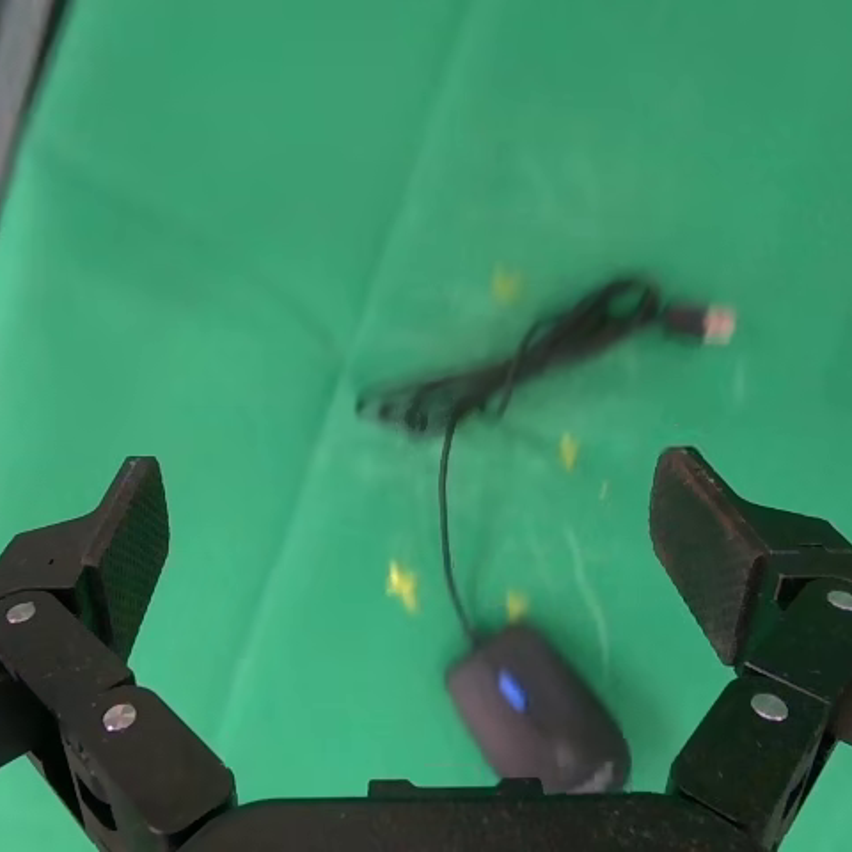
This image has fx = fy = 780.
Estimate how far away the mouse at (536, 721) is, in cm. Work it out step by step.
Actual span ≈ 5.8 cm
Endpoints: (488, 762), (585, 681)
Span in pixels = √((585 - 488)² + (762 - 681)²) = 126 px
Distance = focal length × actual span / span in pixels = 780 × 5.8 / 126 = 35.9 cm
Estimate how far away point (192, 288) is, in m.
0.34
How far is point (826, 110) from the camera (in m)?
0.36
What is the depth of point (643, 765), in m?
0.40
